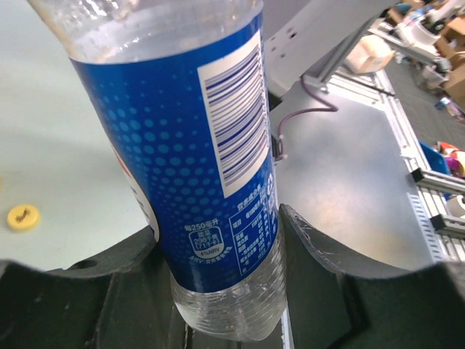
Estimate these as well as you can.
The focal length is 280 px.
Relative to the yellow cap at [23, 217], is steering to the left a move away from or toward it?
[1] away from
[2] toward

2

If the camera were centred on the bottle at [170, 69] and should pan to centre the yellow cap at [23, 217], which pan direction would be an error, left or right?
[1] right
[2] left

1

